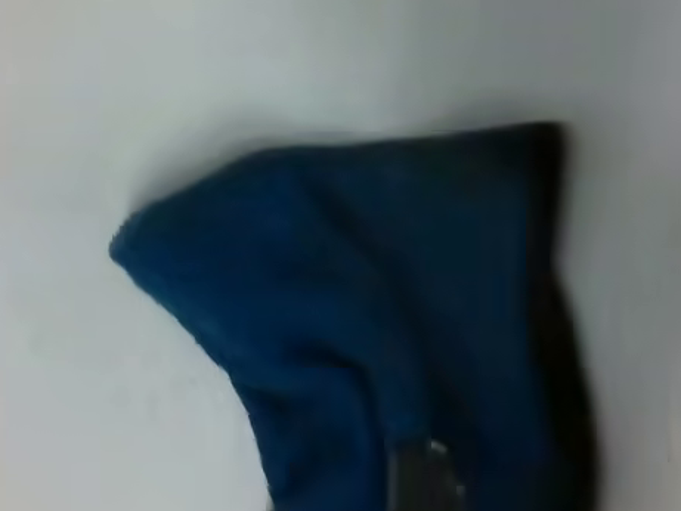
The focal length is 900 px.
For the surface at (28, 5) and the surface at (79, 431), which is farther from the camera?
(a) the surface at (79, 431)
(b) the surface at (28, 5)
(a)
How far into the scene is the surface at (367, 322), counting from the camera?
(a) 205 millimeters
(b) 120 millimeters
(a)
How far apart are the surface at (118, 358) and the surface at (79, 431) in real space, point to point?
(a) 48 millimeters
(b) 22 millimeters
(b)
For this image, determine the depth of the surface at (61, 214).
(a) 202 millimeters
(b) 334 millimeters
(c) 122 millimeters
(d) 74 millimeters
(a)
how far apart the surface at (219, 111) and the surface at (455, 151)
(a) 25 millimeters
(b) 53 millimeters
(b)
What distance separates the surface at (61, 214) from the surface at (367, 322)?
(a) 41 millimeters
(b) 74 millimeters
(b)
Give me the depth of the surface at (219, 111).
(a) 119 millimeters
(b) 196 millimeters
(b)
